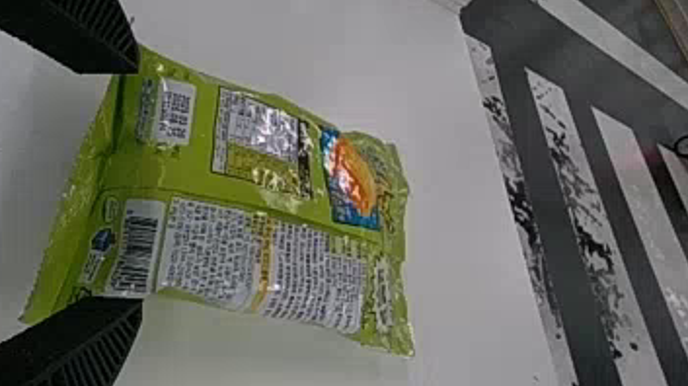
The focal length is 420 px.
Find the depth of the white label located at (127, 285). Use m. roughly 0.195 m
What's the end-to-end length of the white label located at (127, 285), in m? roughly 0.044 m
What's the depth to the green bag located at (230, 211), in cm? roughly 22.5 cm
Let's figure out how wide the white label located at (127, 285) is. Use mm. roughly 16 mm
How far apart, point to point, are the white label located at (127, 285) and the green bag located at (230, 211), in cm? roughly 6.2 cm
